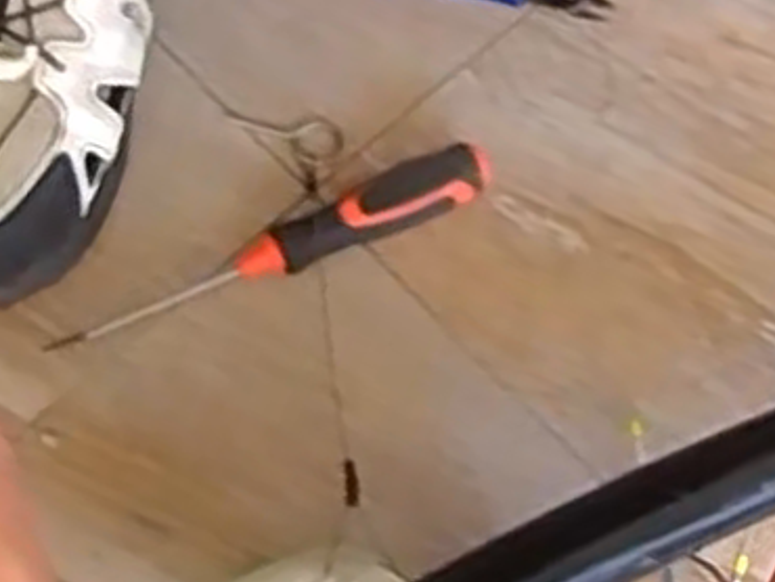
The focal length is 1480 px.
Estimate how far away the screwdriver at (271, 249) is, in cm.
52.6
